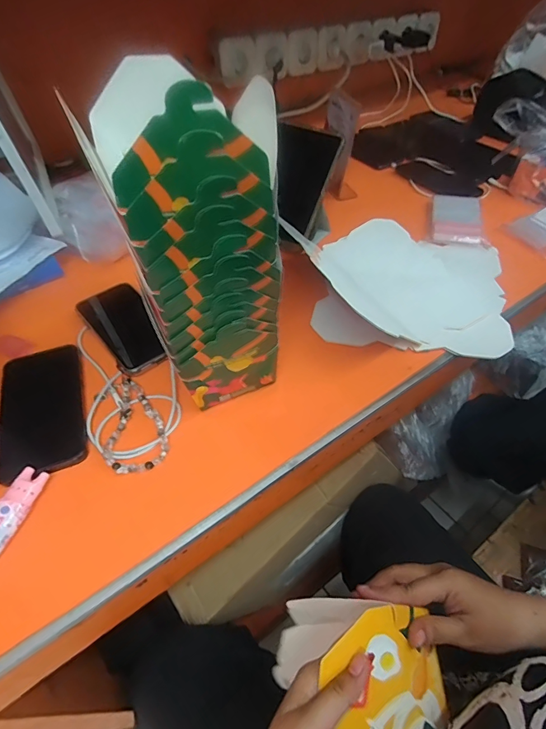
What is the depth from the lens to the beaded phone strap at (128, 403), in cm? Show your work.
Edge pixels: (124, 375), (124, 474)
Actual span across the view ≈ 10.1 cm
Span in pixels = 474 - 375 = 99 px
Focal length ≈ 400 px
Depth = focal length * actual span / span in pixels = 400 * 10.1 / 99 = 40.8 cm
